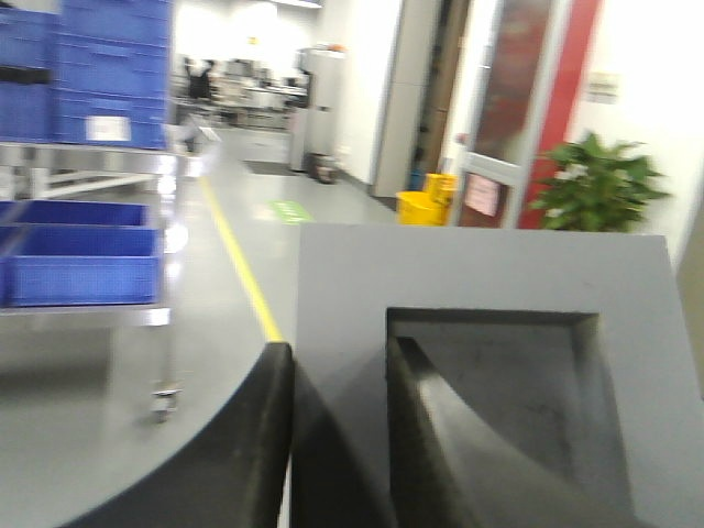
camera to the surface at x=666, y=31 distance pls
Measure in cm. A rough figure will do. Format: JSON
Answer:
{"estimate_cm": 261}
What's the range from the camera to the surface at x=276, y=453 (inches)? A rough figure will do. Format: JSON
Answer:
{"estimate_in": 4}
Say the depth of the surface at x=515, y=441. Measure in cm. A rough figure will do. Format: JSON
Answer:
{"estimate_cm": 13}
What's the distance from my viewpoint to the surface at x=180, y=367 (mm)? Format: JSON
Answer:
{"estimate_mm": 2130}
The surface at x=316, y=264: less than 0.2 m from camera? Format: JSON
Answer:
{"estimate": true}
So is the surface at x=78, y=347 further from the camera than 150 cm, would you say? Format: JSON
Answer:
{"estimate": true}
